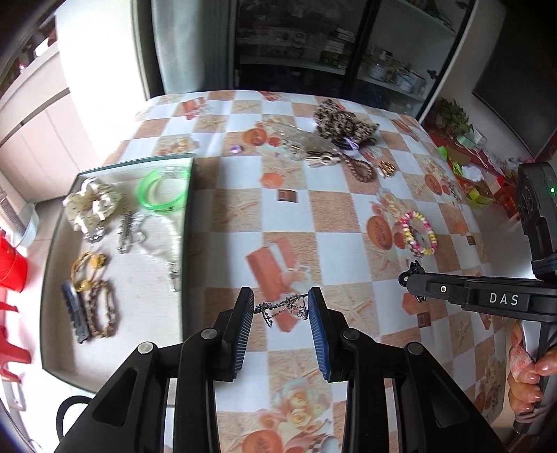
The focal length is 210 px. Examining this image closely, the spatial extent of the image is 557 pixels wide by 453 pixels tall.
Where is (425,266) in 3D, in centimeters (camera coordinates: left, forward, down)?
(-20.8, 25.6, 4.1)

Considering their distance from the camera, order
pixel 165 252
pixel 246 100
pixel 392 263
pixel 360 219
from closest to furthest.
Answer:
pixel 165 252 → pixel 392 263 → pixel 360 219 → pixel 246 100

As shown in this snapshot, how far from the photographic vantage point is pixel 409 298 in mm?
232

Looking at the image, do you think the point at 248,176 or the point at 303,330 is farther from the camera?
the point at 248,176

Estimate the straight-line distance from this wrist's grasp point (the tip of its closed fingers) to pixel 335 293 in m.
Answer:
0.116

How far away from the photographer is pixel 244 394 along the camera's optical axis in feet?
0.545

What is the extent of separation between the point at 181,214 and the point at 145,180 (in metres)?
0.079

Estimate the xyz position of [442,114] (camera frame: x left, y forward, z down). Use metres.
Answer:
(-1.082, 0.955, -0.826)

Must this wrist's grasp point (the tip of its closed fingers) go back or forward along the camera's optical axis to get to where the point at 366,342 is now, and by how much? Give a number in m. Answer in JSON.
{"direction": "back", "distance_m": 0.061}

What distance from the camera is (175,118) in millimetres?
341

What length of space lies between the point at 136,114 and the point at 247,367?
531 mm

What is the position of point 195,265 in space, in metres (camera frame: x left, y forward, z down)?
(0.094, 0.221, 0.030)

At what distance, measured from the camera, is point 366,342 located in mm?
71

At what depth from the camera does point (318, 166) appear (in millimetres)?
313

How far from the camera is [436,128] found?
1038 millimetres

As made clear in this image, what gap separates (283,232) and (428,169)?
350 mm

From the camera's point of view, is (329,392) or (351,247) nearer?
(329,392)

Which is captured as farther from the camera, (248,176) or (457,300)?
(248,176)

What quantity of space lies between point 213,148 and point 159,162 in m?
0.092

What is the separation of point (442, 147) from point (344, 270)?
1.209 m

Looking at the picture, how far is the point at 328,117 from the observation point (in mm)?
323

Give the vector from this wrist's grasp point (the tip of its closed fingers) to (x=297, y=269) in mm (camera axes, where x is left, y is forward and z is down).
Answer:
(-19, 103, 0)

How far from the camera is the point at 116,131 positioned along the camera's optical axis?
1.042 ft

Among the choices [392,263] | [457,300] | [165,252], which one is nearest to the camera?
[457,300]

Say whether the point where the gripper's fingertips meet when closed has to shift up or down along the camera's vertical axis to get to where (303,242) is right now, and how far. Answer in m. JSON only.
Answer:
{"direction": "up", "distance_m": 0.029}

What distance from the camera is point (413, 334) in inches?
8.27

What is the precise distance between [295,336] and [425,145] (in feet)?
1.676
